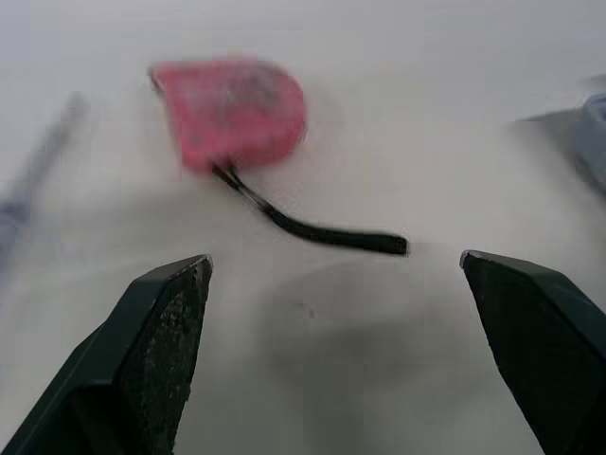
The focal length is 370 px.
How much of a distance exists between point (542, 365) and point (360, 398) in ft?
0.152

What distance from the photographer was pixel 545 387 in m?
0.069

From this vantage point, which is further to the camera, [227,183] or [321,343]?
[227,183]

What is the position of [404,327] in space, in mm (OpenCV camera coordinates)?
(30, 29, 111)

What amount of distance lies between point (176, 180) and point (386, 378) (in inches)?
3.93

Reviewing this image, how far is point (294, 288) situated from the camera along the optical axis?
0.390 ft

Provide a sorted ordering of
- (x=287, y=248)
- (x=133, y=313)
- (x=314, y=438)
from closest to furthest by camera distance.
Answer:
(x=133, y=313) → (x=314, y=438) → (x=287, y=248)

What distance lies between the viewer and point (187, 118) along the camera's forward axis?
0.477 feet

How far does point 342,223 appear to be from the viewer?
0.135 m

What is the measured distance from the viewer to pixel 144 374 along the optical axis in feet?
0.202

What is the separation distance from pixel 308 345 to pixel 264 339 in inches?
0.50

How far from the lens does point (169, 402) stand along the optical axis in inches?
2.81

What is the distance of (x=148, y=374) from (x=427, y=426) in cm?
6.8

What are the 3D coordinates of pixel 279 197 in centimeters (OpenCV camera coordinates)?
(-1.0, -1.2, 13.9)

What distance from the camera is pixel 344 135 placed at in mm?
163

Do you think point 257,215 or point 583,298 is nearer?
point 583,298

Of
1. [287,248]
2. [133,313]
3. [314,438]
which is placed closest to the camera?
[133,313]

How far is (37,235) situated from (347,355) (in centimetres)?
10.6

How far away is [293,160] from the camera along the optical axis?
0.151 m

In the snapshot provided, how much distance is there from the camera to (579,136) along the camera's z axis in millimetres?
162

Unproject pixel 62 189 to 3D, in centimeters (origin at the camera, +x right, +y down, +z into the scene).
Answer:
(-8.7, -1.5, 13.2)

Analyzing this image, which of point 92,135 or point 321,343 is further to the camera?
point 92,135

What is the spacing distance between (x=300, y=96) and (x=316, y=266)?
79 mm
